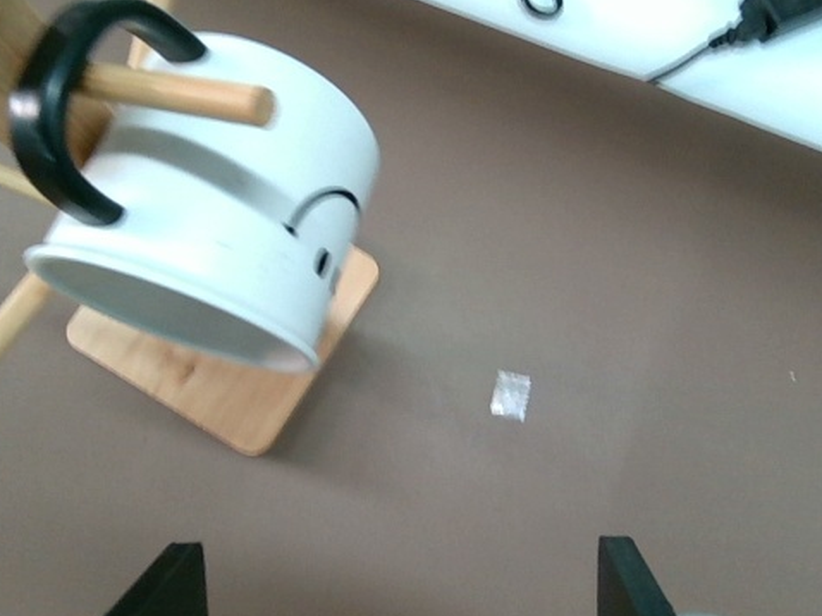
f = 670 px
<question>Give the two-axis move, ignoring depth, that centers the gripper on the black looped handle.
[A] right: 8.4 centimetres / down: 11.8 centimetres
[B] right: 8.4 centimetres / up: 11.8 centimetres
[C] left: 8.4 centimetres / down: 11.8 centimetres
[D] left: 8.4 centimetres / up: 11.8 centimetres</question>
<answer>D</answer>
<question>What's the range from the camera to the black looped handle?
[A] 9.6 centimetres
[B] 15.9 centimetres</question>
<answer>B</answer>
